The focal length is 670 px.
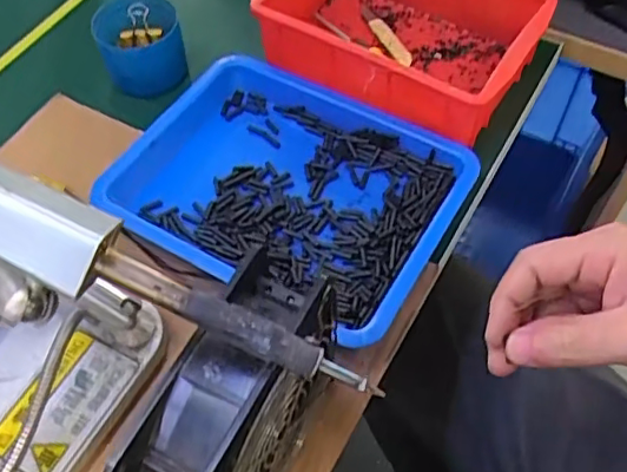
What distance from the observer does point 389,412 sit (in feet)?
2.006

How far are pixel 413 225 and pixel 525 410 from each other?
0.585 feet

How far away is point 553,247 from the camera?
0.343 meters

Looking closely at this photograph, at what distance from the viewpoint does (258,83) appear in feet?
1.716

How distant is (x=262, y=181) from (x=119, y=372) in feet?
0.546

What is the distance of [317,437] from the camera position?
358 millimetres

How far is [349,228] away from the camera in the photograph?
449mm

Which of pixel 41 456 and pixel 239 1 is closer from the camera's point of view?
pixel 41 456

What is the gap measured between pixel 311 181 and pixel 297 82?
8.3 centimetres

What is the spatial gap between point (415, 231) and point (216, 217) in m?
0.134

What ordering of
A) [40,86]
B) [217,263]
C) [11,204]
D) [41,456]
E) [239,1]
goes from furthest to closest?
[239,1], [40,86], [217,263], [41,456], [11,204]

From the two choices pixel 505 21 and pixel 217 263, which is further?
pixel 505 21

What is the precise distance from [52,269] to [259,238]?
0.692 ft

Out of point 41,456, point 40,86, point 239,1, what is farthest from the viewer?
point 239,1

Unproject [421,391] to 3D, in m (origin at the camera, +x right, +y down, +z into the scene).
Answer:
(0.094, 0.135, 0.585)

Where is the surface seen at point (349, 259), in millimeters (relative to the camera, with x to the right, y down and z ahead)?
(23, 15, 437)

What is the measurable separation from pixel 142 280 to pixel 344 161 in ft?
0.845

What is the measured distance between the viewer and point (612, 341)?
31.9 cm

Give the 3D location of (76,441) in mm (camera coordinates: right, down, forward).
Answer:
(-129, 112, 365)

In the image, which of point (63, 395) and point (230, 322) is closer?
point (230, 322)

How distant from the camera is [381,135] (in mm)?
482

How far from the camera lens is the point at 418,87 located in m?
0.479

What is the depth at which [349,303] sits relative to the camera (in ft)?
1.358
